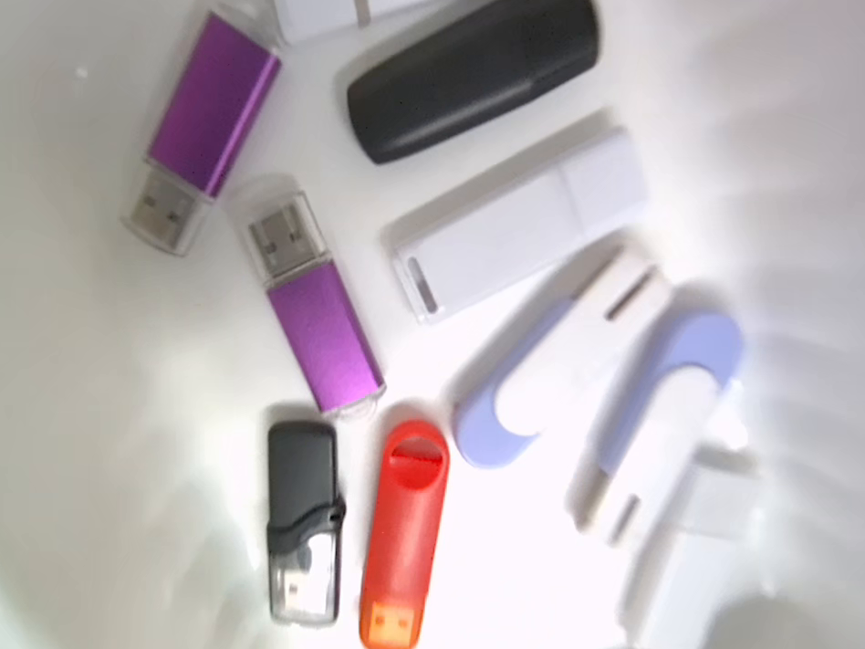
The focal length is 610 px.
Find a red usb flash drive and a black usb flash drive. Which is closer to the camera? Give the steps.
Red usb flash drive: at (414, 456), depth ≈ 15.7 cm
Black usb flash drive: at (524, 42), depth ≈ 12.4 cm
Comparison: 12.4 < 15.7
Closer: black usb flash drive
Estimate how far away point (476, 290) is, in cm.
14.2
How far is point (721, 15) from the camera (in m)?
0.13
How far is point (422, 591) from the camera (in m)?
0.16
